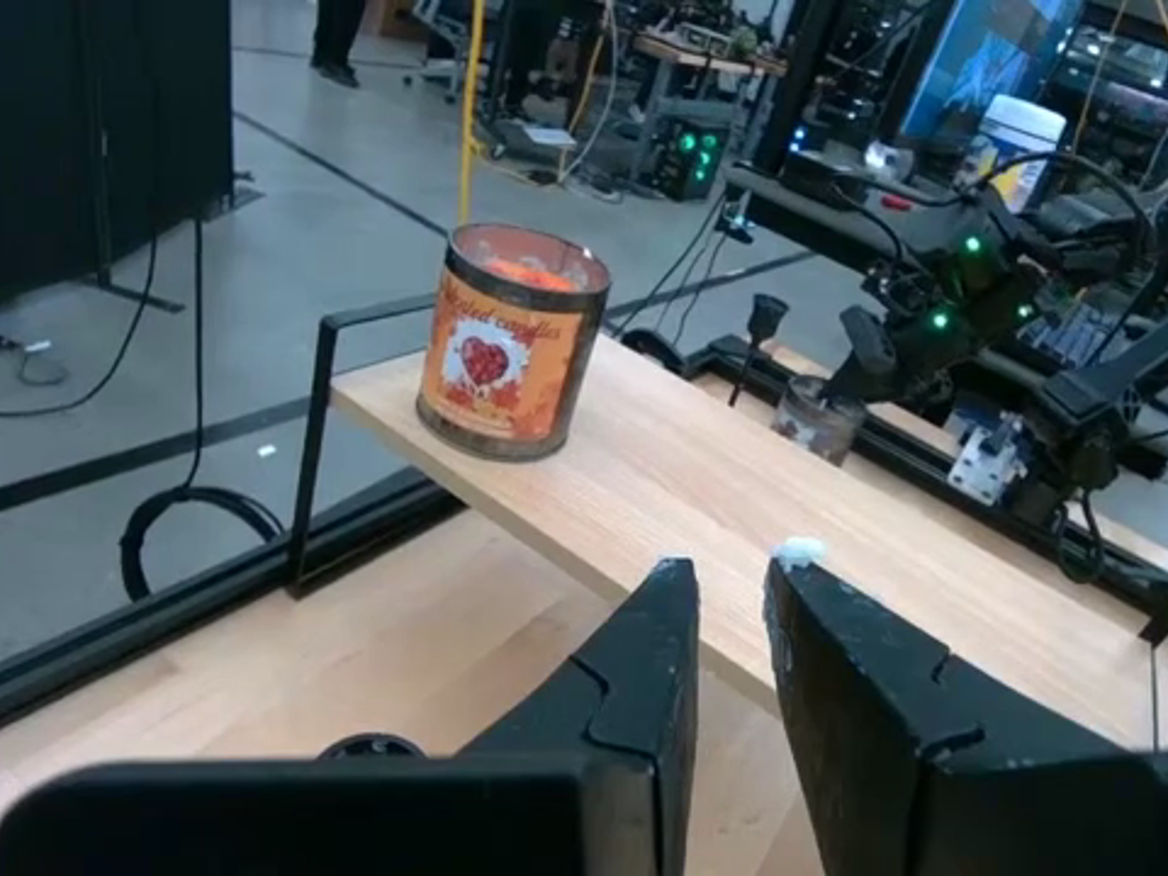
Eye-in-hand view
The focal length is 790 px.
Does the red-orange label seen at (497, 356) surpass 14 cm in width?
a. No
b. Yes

a. No

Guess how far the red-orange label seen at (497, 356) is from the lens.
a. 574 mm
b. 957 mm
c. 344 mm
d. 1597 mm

c. 344 mm

